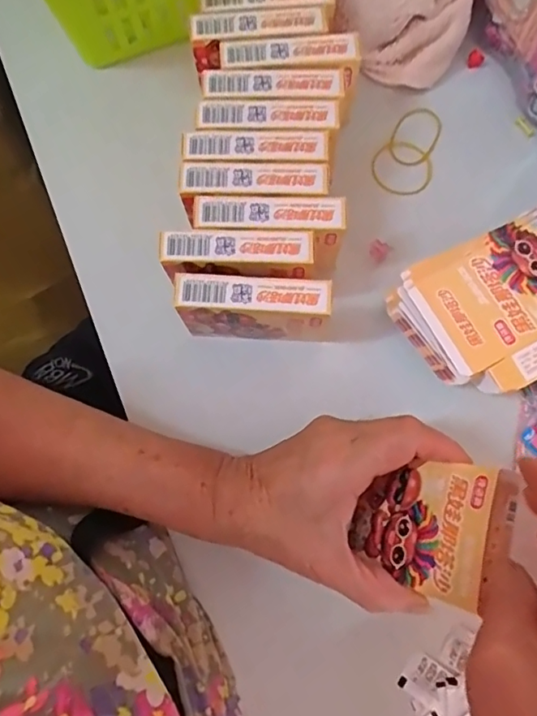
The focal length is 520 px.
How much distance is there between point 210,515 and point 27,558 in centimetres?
9.2

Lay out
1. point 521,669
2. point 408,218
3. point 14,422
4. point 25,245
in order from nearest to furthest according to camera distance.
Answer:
point 521,669, point 14,422, point 408,218, point 25,245

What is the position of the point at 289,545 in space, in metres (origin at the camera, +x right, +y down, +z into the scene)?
(0.011, 0.097, 0.270)

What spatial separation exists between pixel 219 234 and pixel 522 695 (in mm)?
251

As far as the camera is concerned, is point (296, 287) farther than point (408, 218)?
No

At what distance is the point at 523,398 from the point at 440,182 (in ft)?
0.544

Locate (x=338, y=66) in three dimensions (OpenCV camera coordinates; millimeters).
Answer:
(45, -185, 332)

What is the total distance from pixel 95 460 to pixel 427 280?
0.716ft

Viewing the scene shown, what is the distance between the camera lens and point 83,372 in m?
0.431

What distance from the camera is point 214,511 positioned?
0.925 feet

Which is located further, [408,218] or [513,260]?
[408,218]

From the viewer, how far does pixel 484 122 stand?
1.288ft

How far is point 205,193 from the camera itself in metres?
0.311

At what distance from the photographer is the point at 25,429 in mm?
281

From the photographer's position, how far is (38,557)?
232 millimetres

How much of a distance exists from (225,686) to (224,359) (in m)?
0.196

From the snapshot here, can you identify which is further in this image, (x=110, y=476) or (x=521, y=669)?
(x=110, y=476)

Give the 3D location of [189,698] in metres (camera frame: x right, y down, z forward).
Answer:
(-0.041, 0.176, 0.270)

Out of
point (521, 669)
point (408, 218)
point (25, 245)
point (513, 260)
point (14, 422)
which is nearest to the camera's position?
point (521, 669)

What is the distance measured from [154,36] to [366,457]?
14.19 inches

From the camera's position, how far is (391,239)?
0.371 metres

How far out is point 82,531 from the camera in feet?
0.956

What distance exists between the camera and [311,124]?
32.1 cm
